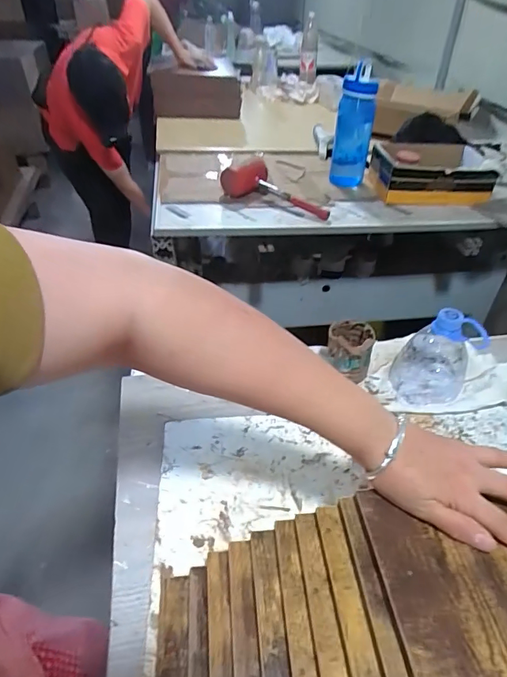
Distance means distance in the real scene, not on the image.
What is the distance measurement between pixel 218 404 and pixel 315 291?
3.857 ft

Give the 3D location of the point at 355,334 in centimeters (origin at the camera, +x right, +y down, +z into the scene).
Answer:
(15.2, -0.2, 63.6)

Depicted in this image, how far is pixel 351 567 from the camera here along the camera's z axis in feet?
1.01

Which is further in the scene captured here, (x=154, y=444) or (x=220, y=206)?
(x=220, y=206)

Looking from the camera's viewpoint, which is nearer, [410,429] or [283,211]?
[410,429]

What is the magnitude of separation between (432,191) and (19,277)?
126.0cm

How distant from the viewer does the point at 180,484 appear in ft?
1.59

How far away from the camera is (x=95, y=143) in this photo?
6.606 ft

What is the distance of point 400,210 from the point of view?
1251 mm

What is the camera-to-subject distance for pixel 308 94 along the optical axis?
2.35m

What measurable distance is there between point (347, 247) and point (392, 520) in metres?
1.46

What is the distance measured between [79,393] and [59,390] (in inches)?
2.83

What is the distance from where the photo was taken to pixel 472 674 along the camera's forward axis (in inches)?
9.31

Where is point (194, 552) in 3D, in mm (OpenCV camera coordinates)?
(-59, 218, 420)

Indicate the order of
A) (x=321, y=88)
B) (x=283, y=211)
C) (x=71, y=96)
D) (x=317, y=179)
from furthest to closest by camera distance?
(x=321, y=88) > (x=71, y=96) > (x=317, y=179) > (x=283, y=211)

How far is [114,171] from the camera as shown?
2093 mm

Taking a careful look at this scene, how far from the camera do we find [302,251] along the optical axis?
166.4 cm

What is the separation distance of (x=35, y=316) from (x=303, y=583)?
27.0 cm

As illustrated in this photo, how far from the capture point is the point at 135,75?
2.05 metres

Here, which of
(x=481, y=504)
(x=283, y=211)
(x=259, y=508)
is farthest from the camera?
(x=283, y=211)

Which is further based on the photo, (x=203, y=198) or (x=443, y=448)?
(x=203, y=198)

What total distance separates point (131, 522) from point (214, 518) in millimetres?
88

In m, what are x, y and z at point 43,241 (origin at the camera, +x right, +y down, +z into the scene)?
(-0.116, -0.052, 0.256)
